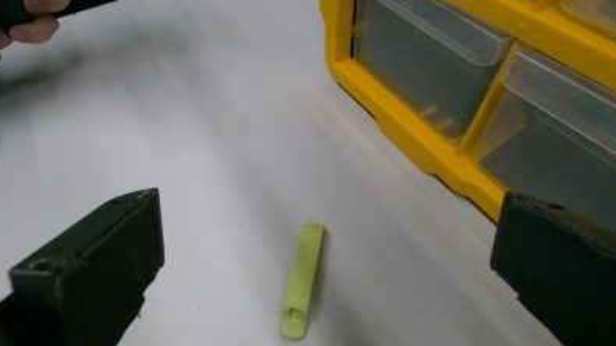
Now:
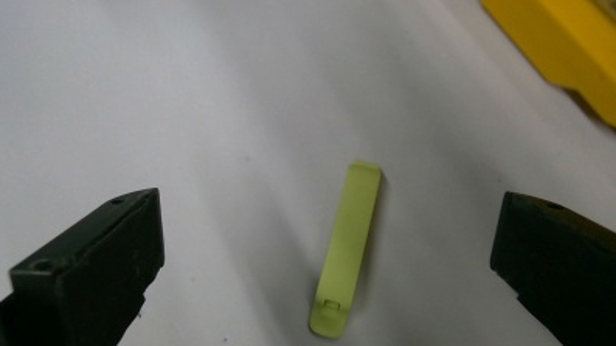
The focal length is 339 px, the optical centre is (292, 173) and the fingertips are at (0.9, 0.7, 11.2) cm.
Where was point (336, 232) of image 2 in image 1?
[296, 264]
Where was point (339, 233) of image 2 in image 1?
[298, 265]
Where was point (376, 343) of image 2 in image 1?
[328, 342]
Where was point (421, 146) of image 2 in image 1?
[349, 212]
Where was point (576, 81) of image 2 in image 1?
[434, 168]
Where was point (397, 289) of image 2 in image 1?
[340, 303]
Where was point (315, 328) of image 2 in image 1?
[285, 332]
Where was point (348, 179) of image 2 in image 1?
[302, 232]
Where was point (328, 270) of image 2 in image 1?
[291, 289]
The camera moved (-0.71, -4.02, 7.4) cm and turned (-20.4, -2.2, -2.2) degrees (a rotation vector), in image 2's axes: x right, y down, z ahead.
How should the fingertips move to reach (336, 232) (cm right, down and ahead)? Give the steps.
In image 1: (296, 264)
Lens distortion: small
With the camera's turn undone = (296, 264) rotated by (20.4, 2.2, 2.2) degrees = (308, 141)
Disparity in y = 141 - 232 = -91 px
Pixels from centre = 141 - 173 = -32 px
Depth = (focal length · move down - pixels from centre · move ahead) / disparity = (339 · (-4.02) - (-32) · 7.4) / (-91) = (-1362.78 - (-236.8)) / (-91) = -1125.98 / (-91) = 12.4 cm
Right of the camera = (x - centre x) · depth / focal length = (336 - 292) · 12.4 / 339 = 1.6 cm
Down from the camera = (y - centre y) · depth / focal length = (232 - 173) · 12.4 / 339 = 2.2 cm
From the fingertips = (right, down, depth) - fingertips = (1.6, 2.2, 12.4) - (0.9, 0.7, 11.2) = (0.7, 1.5, 1.2) cm
Would the fingertips close on that exact spot? maybe
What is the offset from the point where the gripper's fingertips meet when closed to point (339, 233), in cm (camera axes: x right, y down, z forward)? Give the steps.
In image 1: (298, 265)
Lens distortion: small
With the camera's turn undone = (298, 265) rotated by (20.4, 2.2, 2.2) degrees = (310, 143)
Disparity in y = 143 - 233 = -90 px
Pixels from centre = 143 - 173 = -30 px
Depth = (focal length · move down - pixels from centre · move ahead) / disparity = (339 · (-4.02) - (-30) · 7.4) / (-90) = (-1362.78 - (-222)) / (-90) = -1140.78 / (-90) = 12.7 cm
Right of the camera = (x - centre x) · depth / focal length = (339 - 292) · 12.7 / 339 = 1.8 cm
Down from the camera = (y - centre y) · depth / focal length = (233 - 173) · 12.7 / 339 = 2.2 cm
From the fingertips = (right, down, depth) - fingertips = (1.8, 2.2, 12.7) - (0.9, 0.7, 11.2) = (0.9, 1.5, 1.5) cm
Would the fingertips close on that exact spot? no
